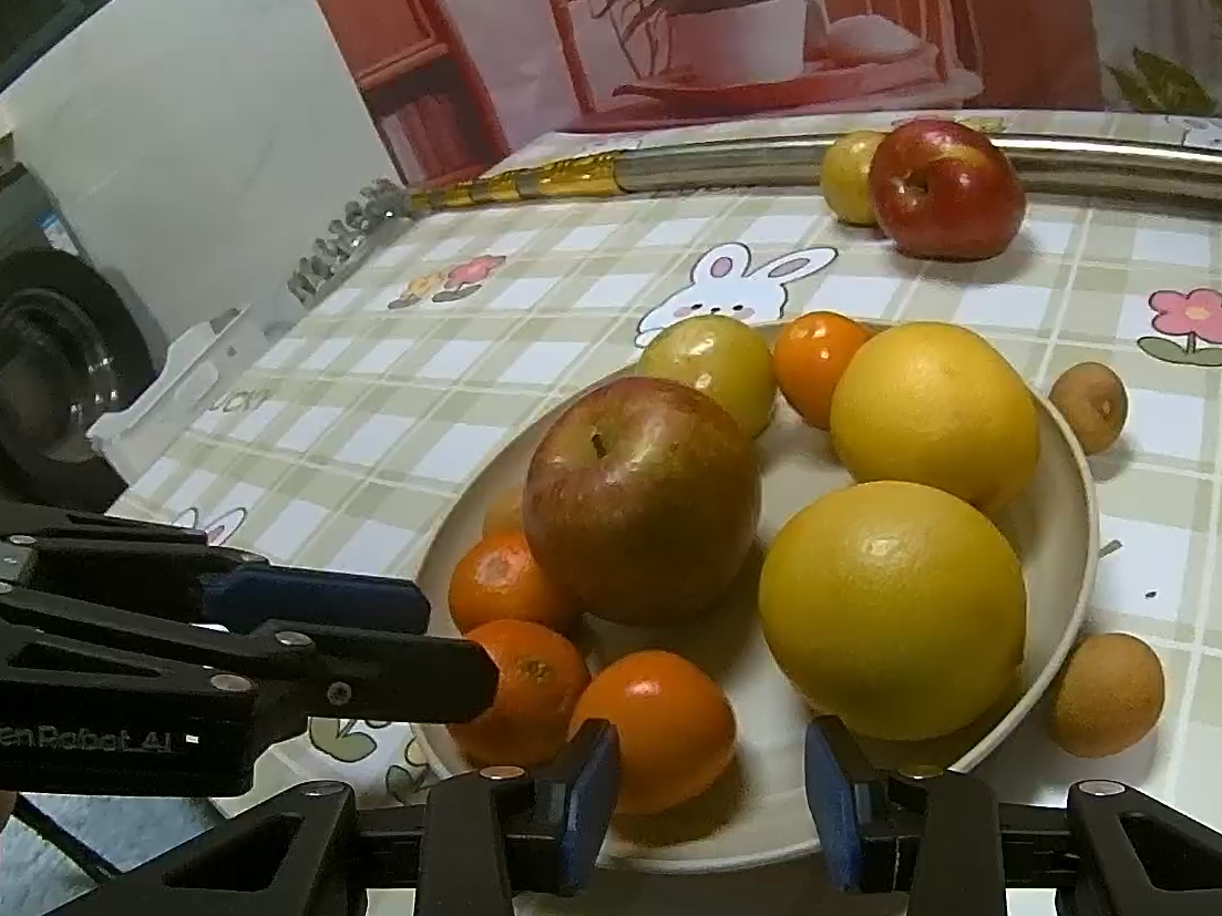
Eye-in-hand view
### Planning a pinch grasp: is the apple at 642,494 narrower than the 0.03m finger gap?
Nope.

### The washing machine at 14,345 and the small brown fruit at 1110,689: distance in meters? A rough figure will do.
1.76m.

